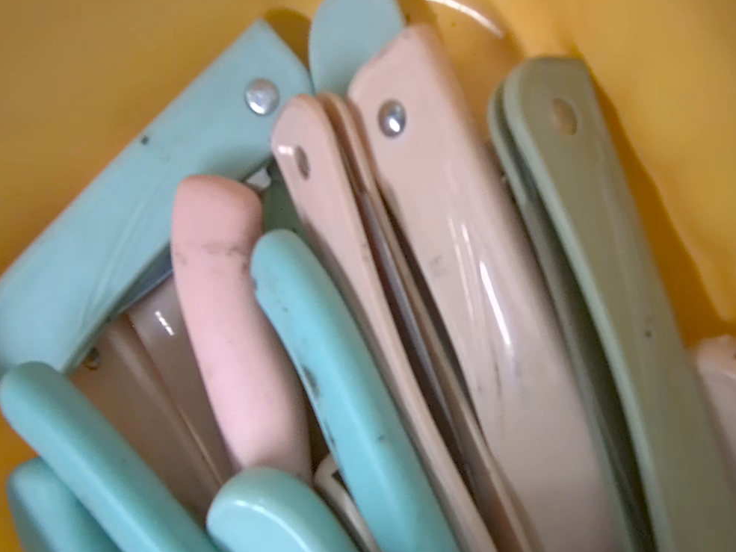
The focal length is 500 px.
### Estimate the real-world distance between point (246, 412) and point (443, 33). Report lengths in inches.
3 in

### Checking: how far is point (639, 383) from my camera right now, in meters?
0.07 m

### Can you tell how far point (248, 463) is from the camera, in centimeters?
10 cm

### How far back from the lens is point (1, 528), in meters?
0.11 m

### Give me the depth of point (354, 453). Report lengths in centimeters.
8 cm

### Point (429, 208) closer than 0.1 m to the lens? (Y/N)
Y

